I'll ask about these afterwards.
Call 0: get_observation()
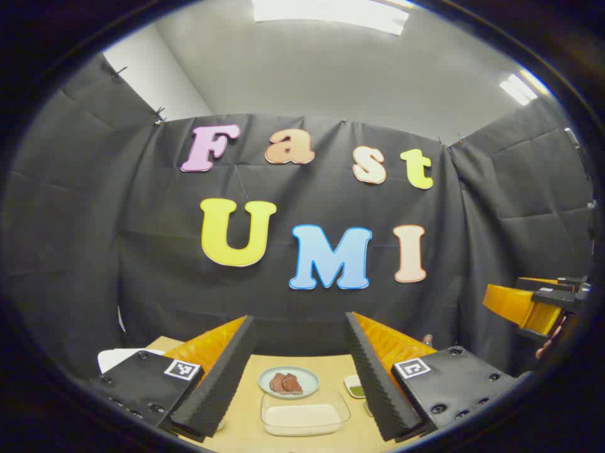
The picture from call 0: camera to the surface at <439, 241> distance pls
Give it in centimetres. 75.3 centimetres.
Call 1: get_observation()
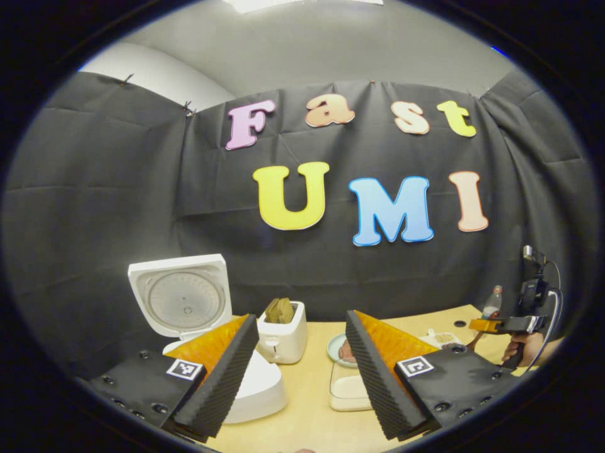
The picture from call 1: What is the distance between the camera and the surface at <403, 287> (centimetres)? 77.0 centimetres.
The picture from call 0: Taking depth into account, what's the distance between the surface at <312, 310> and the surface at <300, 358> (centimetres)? 27.8 centimetres.
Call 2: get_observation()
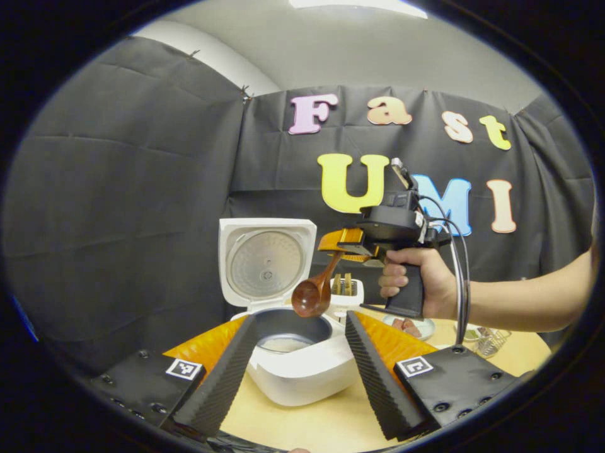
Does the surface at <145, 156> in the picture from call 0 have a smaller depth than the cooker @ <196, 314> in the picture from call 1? Nope.
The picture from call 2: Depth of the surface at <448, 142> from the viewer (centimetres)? 76.9 centimetres.
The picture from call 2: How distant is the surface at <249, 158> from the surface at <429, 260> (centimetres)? 114.0 centimetres.
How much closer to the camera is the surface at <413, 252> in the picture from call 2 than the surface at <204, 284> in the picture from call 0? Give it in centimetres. 57.9 centimetres.
